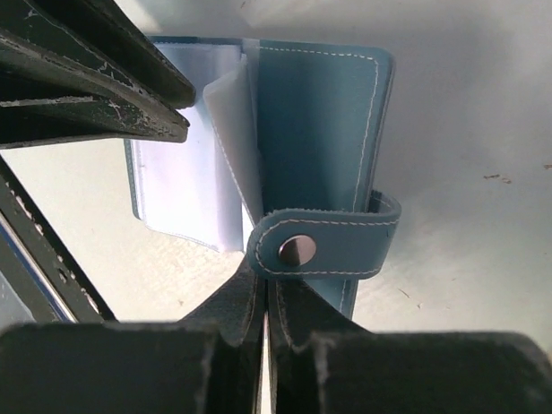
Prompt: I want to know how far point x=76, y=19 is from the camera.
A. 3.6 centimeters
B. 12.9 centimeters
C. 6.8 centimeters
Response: B

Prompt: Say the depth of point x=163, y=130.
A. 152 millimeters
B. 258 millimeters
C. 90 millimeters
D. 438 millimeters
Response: A

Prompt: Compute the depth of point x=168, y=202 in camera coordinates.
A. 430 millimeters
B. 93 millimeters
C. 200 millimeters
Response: C

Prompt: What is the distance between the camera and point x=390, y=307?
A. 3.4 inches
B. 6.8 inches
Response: B

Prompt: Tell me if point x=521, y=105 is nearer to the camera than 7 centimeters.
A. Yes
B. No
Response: B

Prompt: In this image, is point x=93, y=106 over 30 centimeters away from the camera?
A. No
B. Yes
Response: A

